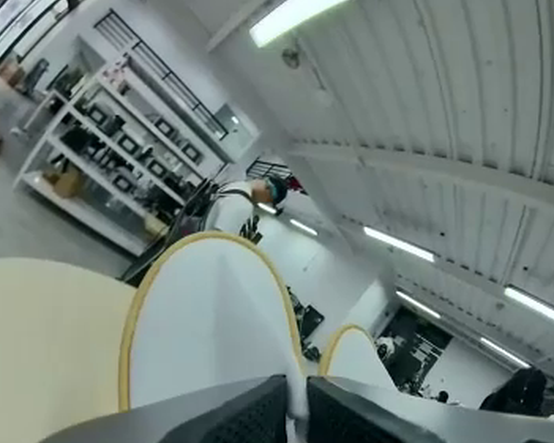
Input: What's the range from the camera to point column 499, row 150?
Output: 147.8 cm
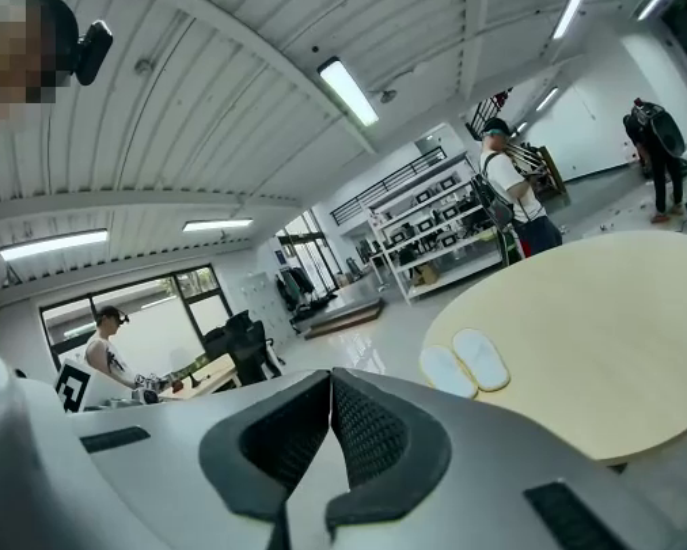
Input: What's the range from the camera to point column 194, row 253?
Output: 372.7 cm
